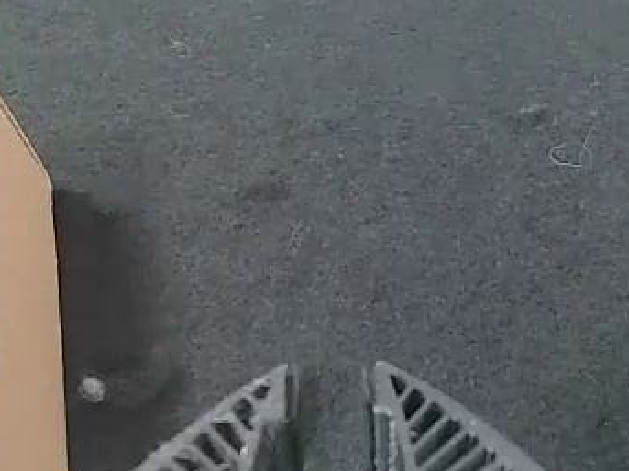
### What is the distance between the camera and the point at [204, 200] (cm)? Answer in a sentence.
The point at [204, 200] lies at roughly 26.5 centimetres from the camera.

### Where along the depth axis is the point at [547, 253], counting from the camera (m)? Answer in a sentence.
From the lens, the point at [547, 253] is about 0.231 metres away.

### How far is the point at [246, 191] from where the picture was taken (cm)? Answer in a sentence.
From where the picture was taken, the point at [246, 191] is about 26.4 centimetres away.

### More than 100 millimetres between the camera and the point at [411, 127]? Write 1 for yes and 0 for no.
1

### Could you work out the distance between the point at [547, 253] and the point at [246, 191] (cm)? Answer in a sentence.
The distance separating the point at [547, 253] and the point at [246, 191] is roughly 9.5 centimetres.

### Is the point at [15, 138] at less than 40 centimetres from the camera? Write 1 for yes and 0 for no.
1

